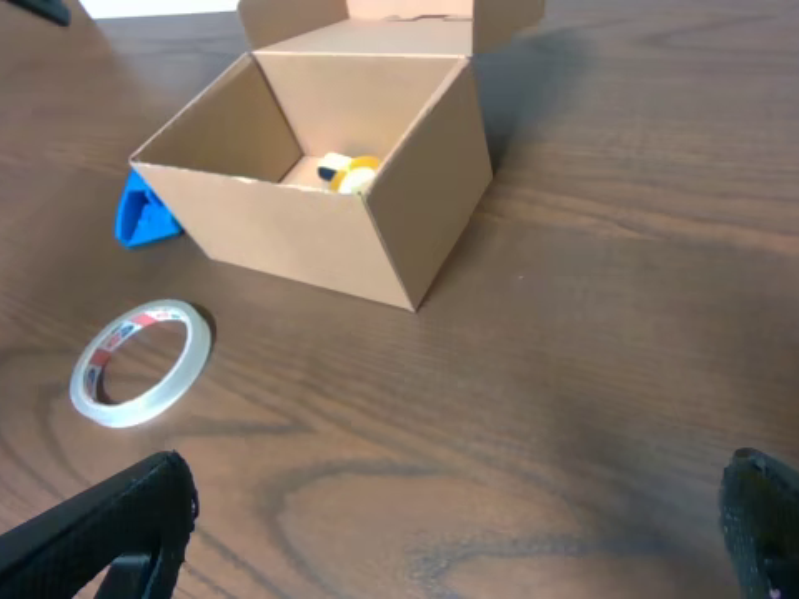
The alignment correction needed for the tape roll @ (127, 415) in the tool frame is 0.207 m left and 0.137 m down.
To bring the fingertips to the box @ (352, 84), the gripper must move 0.077 m left, 0.049 m up and 0.356 m forward.
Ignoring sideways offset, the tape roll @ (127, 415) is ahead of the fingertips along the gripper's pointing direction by 0.204 m.
